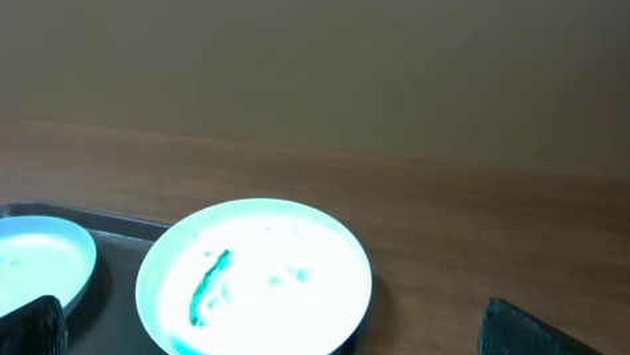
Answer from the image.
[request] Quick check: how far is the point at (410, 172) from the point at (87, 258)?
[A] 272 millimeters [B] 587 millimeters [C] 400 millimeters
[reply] C
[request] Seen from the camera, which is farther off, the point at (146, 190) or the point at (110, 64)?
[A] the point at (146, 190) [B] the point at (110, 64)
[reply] B
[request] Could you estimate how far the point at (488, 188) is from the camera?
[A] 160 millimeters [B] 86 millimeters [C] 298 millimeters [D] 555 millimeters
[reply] D
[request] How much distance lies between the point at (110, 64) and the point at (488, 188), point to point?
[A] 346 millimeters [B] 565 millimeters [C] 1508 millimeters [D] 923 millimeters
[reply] B
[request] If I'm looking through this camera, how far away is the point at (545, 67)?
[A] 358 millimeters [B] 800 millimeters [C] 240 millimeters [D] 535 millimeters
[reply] D
